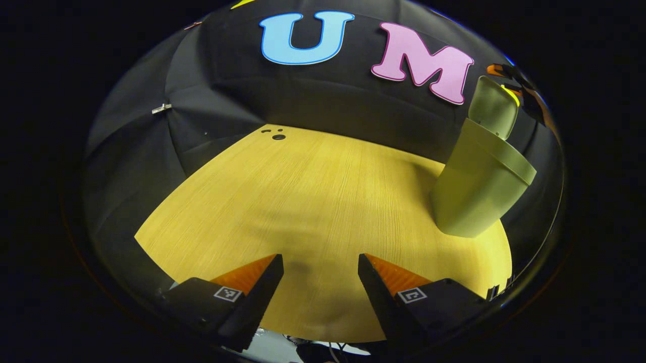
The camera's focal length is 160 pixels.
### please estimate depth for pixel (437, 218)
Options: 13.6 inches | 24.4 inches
13.6 inches

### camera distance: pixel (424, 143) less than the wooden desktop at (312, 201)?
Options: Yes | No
No

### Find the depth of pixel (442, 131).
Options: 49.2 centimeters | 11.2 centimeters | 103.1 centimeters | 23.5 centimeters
49.2 centimeters

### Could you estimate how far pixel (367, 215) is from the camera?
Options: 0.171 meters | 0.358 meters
0.358 meters

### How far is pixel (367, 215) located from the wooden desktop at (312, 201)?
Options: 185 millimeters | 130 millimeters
130 millimeters

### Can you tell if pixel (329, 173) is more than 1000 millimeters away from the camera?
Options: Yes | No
No

